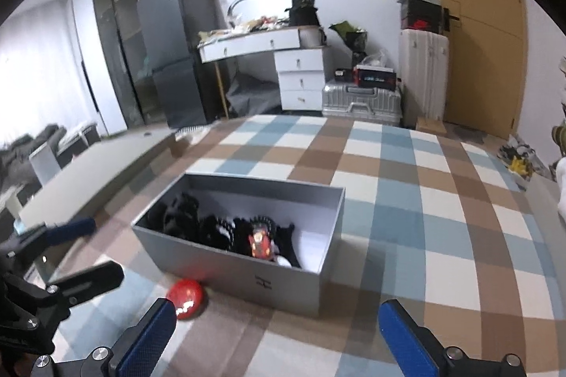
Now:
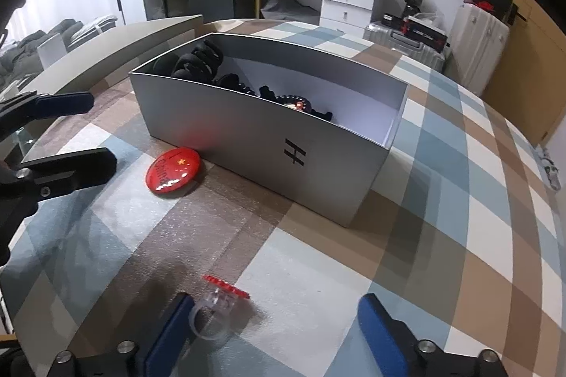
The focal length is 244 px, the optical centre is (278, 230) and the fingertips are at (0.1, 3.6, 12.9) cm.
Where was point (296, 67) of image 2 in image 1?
[257, 194]
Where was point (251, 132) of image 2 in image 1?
[232, 272]
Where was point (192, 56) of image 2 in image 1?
[176, 211]
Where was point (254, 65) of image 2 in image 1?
[226, 196]
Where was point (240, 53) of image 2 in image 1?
[212, 187]
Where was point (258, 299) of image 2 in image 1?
out of view
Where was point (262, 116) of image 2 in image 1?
[236, 264]
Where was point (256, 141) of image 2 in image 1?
[237, 277]
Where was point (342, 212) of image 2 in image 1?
[310, 311]
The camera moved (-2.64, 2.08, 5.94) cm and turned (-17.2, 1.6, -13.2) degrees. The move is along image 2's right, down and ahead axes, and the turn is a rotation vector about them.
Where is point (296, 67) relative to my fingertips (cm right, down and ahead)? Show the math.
Same point in image 1: (257, 194)
Lens distortion: too large to triangulate
Estimated depth ≈ 17.0 cm
Right of the camera ≈ 1.4 cm
Down from the camera ≈ -13.6 cm
From the fingertips = (right, down, depth) - fingertips = (1.4, -13.6, 17.0) - (0.1, 3.6, 12.9) = (1.3, -17.2, 4.1) cm
If I closed now, would that point be between the fingertips? no
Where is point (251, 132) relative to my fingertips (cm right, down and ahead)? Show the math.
Same point in image 1: (232, 272)
Lens distortion: too large to triangulate
Estimated depth ≈ 12.4 cm
Right of the camera ≈ -1.5 cm
Down from the camera ≈ -5.3 cm
From the fingertips = (right, down, depth) - fingertips = (-1.5, -5.3, 12.4) - (0.1, 3.6, 12.9) = (-1.6, -8.9, -0.5) cm
If I closed now, would that point be between the fingertips? no
